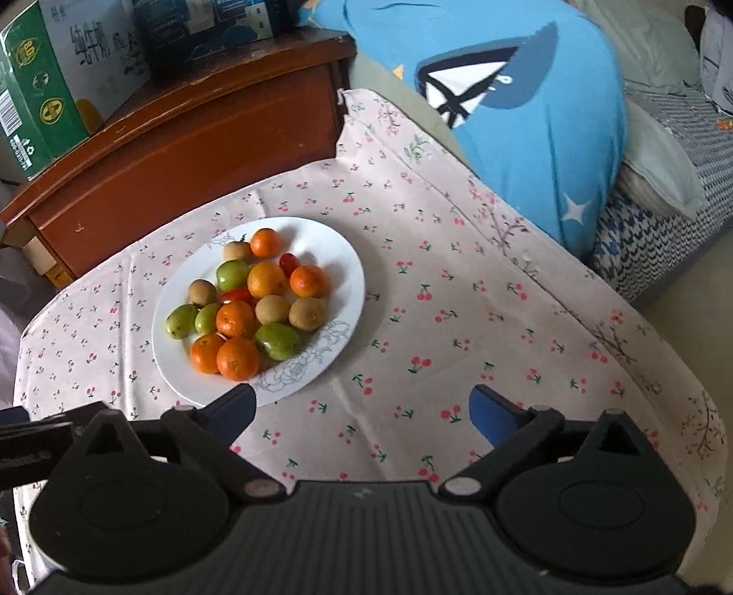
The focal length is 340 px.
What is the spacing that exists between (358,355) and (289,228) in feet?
0.510

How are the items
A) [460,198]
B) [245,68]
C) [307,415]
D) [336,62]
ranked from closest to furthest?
[307,415], [460,198], [245,68], [336,62]

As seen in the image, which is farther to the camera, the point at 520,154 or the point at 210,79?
the point at 210,79

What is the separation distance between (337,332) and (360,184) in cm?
20.3

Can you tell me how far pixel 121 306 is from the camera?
1.057ft

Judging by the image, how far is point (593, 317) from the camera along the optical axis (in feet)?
0.638

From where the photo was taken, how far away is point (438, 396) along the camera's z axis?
22.5cm

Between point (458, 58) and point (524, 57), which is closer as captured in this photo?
point (524, 57)

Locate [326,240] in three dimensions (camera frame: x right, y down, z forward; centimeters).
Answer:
(-3.3, -6.3, 31.5)

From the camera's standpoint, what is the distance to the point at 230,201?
15.41 inches

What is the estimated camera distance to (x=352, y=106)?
345 millimetres

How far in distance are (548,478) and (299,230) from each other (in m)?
0.312

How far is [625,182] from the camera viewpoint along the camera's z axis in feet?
0.661

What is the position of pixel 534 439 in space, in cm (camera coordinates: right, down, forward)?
(4.2, 3.2, 7.1)

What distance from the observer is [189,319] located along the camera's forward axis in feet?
0.880

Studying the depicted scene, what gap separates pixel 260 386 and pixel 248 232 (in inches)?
6.87

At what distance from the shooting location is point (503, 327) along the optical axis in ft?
0.813

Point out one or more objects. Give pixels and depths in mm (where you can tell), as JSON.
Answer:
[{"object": "dark wooden cabinet", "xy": [183, 151], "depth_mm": 328}, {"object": "blue carton", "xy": [206, 27]}, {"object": "green carton", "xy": [50, 77]}, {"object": "cherry-print tablecloth", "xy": [458, 320], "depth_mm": 258}, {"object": "white plate", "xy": [341, 274], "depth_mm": 290}, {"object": "blue plush cushion", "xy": [526, 105], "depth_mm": 151}]
